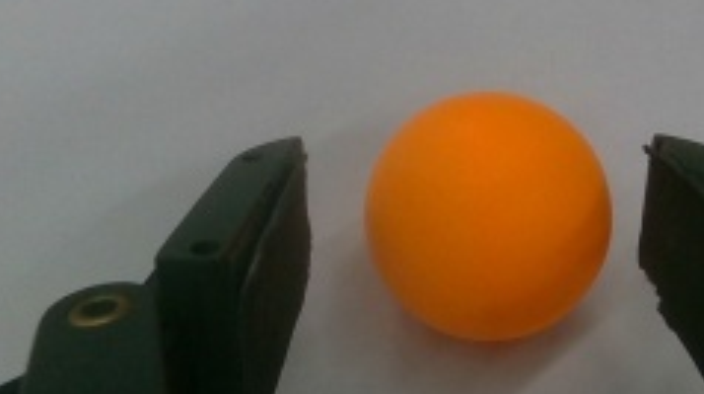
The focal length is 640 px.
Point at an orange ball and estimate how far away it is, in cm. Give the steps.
Position in the image: (489, 217)
Edge pixels: (488, 93), (488, 342)
Apparent size = 342 − 93 = 249 px
True size ≈ 3.9 cm
Distance from the camera = focal length × true size ÷ apparent size = 640 × 3.9 ÷ 249 = 10.0 cm
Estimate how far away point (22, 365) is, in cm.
10.8
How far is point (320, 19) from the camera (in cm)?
15.5
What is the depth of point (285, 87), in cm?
14.3
